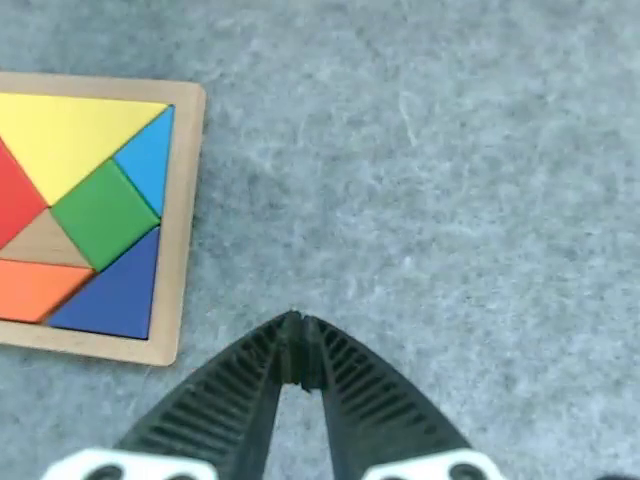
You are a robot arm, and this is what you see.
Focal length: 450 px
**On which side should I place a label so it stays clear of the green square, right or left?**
right

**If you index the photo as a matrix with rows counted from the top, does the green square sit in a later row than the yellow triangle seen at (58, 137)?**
yes

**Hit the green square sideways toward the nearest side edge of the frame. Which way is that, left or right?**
left

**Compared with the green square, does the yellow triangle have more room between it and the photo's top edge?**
no

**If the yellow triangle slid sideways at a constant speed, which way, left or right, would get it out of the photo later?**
right

